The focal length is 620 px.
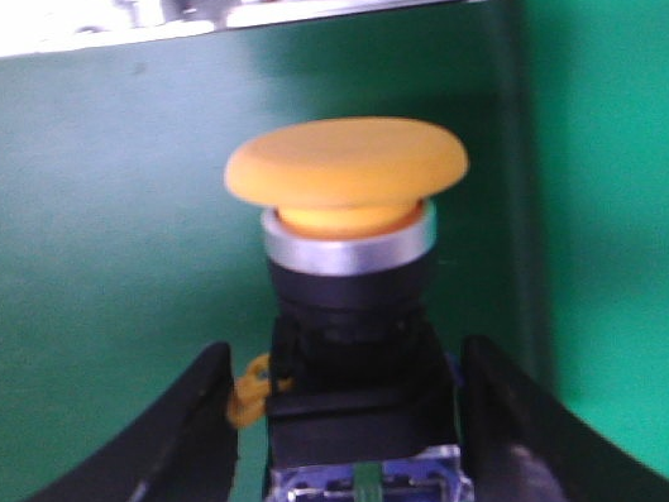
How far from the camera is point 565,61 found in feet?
0.69

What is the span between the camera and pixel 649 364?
23.8 centimetres

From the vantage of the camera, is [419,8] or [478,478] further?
[419,8]

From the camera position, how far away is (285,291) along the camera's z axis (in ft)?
0.33

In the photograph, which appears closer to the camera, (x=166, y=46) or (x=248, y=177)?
(x=248, y=177)

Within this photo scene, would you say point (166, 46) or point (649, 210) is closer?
point (166, 46)

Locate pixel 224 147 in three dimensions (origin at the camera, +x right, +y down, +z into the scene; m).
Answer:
(-0.030, -0.028, 0.168)

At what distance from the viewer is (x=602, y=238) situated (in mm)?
226

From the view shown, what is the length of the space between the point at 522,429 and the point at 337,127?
63 mm

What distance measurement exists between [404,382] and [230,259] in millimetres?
88

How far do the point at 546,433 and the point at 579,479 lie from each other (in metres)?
0.01

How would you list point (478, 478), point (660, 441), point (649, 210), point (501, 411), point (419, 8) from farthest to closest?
1. point (660, 441)
2. point (649, 210)
3. point (419, 8)
4. point (501, 411)
5. point (478, 478)

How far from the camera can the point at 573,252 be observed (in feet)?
0.74

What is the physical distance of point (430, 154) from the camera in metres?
0.10

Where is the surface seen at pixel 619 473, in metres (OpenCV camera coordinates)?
(0.033, 0.025, 0.073)

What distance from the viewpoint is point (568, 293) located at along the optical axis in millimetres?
230

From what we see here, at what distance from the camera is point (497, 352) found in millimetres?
110

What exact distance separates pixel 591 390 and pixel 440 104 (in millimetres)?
137

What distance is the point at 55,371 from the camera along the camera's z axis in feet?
0.61

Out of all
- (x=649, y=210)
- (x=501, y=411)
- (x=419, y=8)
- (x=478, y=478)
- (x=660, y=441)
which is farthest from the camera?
(x=660, y=441)

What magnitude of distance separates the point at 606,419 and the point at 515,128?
0.440 feet

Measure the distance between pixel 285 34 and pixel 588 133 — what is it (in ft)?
0.39

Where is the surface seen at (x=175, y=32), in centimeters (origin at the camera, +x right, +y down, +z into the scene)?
(-4.2, -5.8, 16.3)
